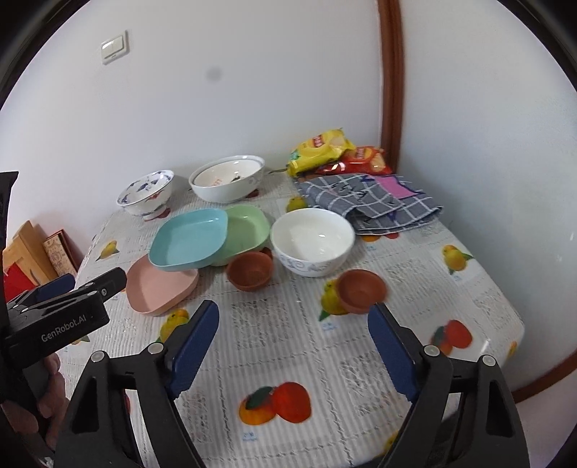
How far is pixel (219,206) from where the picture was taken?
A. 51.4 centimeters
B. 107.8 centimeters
A.
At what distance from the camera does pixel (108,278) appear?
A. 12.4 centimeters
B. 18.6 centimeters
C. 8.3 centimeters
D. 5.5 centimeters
A.
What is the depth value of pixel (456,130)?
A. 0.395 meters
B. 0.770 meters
A.
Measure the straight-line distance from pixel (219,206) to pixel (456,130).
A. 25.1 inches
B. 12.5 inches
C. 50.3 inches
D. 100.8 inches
A.
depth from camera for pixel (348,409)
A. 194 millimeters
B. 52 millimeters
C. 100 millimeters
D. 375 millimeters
A.
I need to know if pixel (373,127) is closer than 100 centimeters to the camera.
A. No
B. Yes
B.
